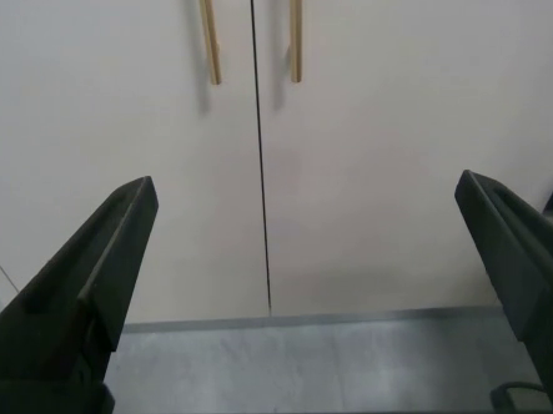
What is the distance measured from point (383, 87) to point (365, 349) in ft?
1.631

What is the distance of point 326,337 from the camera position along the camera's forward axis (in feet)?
2.425

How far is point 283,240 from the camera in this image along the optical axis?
530 millimetres

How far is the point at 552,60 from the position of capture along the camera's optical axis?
1.278ft

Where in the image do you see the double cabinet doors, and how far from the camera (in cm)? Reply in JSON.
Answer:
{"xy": [405, 163], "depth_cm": 46.1}

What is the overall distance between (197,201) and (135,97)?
5.49 inches

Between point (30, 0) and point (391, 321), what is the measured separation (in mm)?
713

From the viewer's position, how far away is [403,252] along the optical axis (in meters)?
0.563

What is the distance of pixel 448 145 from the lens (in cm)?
44.8

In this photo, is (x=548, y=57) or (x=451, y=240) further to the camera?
(x=451, y=240)

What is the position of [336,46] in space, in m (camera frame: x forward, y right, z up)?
(0.366, 0.054, 0.145)

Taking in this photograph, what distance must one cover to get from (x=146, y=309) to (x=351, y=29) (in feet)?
1.593

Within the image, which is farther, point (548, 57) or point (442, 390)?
point (442, 390)

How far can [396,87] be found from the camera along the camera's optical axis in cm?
39.8

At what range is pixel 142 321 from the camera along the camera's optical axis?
2.106ft

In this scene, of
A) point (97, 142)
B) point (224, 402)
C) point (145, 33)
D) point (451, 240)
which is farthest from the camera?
point (224, 402)

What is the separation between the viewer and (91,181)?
1.481ft

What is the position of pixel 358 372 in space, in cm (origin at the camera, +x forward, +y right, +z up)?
(69.6, 14.0, -28.4)
